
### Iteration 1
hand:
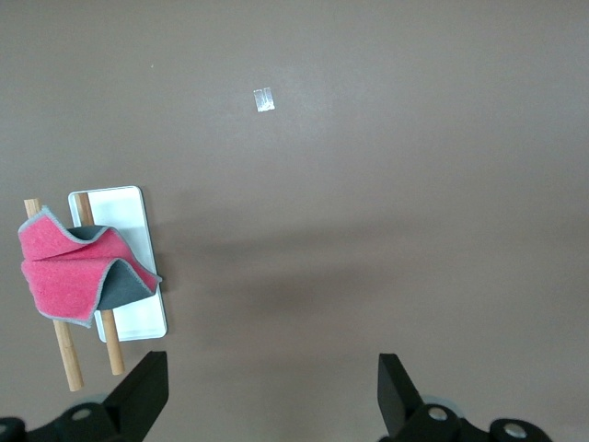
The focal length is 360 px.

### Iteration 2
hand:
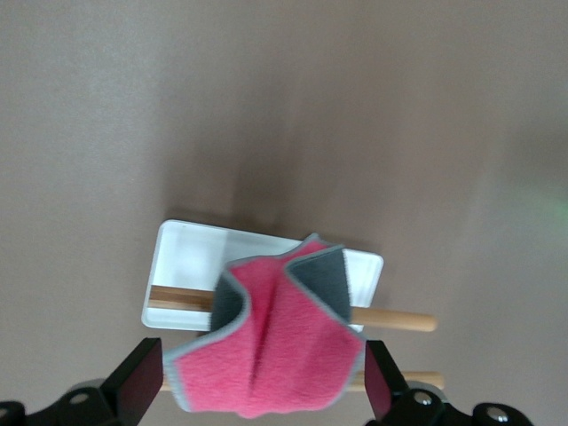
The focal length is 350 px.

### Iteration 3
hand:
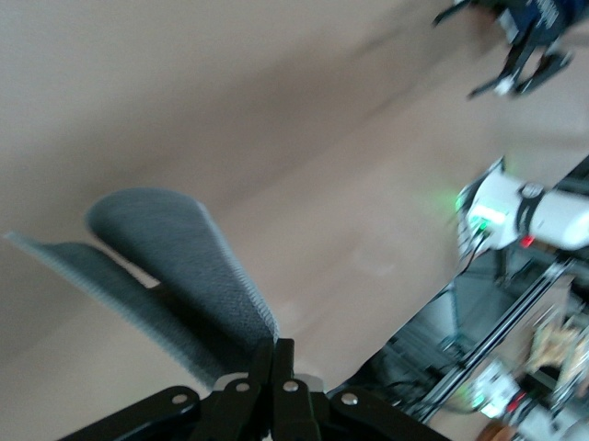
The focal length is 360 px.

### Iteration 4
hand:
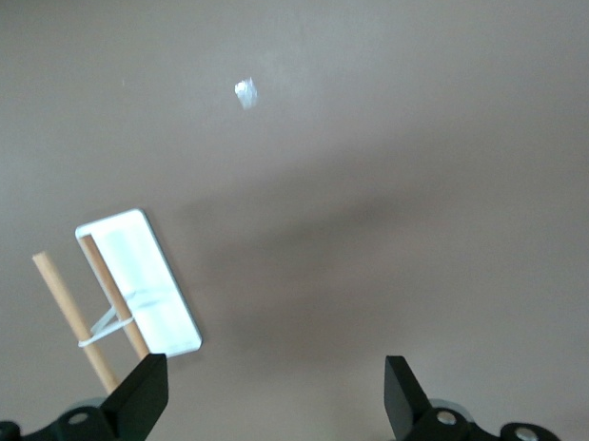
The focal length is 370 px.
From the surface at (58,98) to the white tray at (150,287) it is 29 cm.
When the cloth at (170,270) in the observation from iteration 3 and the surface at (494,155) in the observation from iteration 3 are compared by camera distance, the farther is the surface at (494,155) in the observation from iteration 3.
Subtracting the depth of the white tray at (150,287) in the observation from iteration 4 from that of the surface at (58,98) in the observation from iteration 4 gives -8 cm.
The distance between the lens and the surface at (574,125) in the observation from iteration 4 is 49 cm.
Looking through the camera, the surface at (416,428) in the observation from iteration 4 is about 10 cm away.
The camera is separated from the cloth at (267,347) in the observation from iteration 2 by 22 cm.
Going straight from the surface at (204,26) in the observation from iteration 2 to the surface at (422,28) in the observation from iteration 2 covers 22 cm.
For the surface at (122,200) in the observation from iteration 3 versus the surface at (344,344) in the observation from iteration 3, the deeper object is the surface at (344,344) in the observation from iteration 3.
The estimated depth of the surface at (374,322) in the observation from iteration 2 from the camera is 29 cm.
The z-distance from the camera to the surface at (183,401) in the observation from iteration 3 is 11 cm.
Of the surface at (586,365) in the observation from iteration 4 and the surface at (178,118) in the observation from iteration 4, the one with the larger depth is the surface at (586,365) in the observation from iteration 4.
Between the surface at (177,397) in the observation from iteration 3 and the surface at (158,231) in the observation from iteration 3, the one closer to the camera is the surface at (177,397) in the observation from iteration 3.
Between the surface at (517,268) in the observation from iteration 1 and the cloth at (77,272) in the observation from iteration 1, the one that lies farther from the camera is the surface at (517,268) in the observation from iteration 1.
